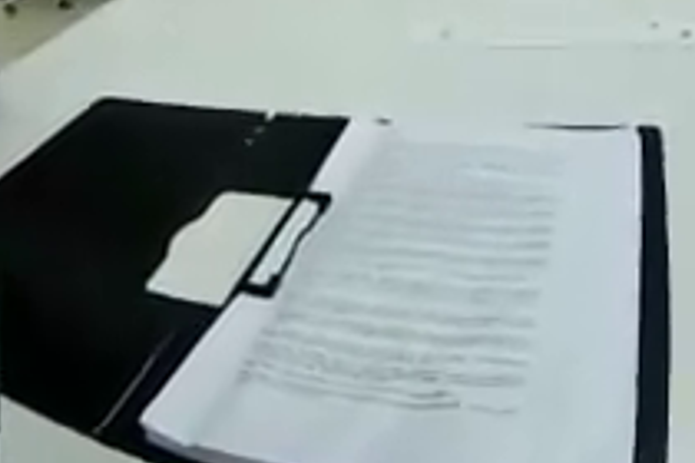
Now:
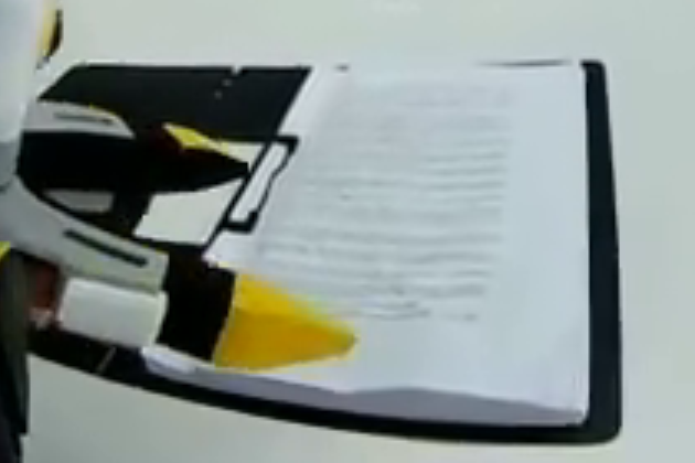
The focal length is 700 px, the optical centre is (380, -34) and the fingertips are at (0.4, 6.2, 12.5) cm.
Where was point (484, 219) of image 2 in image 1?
[525, 300]
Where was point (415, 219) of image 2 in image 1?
[449, 296]
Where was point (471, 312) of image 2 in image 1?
[506, 405]
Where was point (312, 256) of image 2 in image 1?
[336, 330]
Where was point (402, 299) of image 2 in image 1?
[430, 386]
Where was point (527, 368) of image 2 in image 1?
out of view
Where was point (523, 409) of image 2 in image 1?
out of view
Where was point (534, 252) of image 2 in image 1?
[578, 340]
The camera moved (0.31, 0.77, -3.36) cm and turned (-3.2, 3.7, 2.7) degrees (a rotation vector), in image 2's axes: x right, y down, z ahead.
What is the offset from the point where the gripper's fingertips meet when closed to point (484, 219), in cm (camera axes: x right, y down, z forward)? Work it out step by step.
Same point in image 1: (525, 300)
Lens distortion: too large to triangulate
Estimated depth ≈ 36.7 cm
Right of the camera ≈ 5.8 cm
Down from the camera ≈ 14.0 cm
Offset = (right, down, depth) − fingertips = (5.8, 14.0, 36.7) − (0.4, 6.2, 12.5) = (5.4, 7.8, 24.2) cm
If I closed now, would that point be between the fingertips? no
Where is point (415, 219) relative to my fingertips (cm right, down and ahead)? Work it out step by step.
Same point in image 1: (449, 296)
Lens distortion: too large to triangulate
Estimated depth ≈ 37.5 cm
Right of the camera ≈ 1.9 cm
Down from the camera ≈ 14.2 cm
Offset = (right, down, depth) − fingertips = (1.9, 14.2, 37.5) − (0.4, 6.2, 12.5) = (1.5, 8.0, 25.0) cm
If I closed now, would that point be between the fingertips? no
